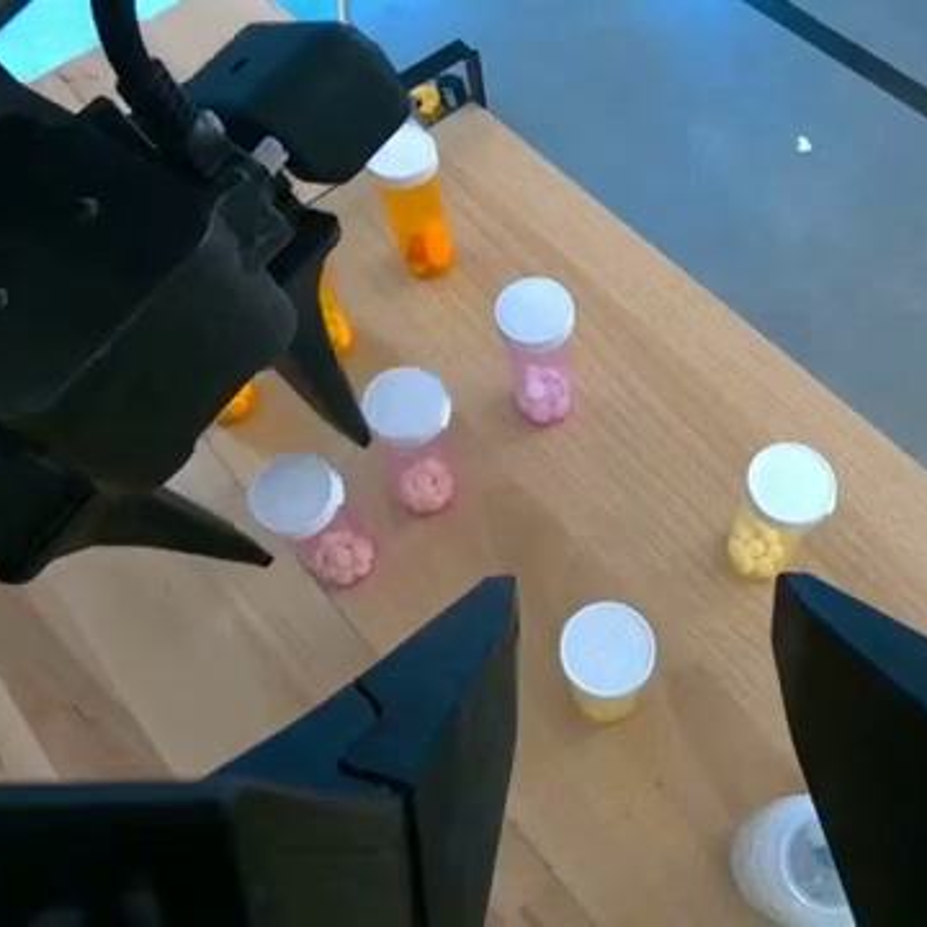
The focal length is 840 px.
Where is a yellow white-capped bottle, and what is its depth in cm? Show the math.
Location: (606, 655)
Edges: (560, 661), (655, 661)
Size in pixels = 655 − 560 = 95 px
Physical size ≈ 2.6 cm
Distance from the camera = focal length × physical size ÷ size in pixels = 840 × 2.6 ÷ 95 = 23.0 cm
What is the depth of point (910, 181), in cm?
170.1
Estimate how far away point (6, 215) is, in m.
0.16
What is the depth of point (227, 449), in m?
0.33
